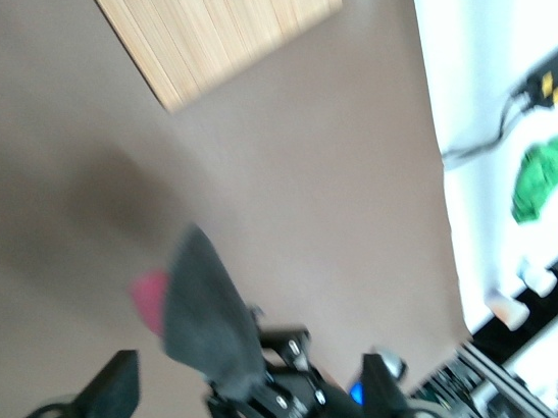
Query: Edge to edge, how wide is the cloth at (206,305)?
Result: For the cloth at (206,305), the width is 5.9 cm.
Query: How far off is the cloth at (206,305) from whoever took this picture?
Result: The cloth at (206,305) sits 25.5 cm from the camera.
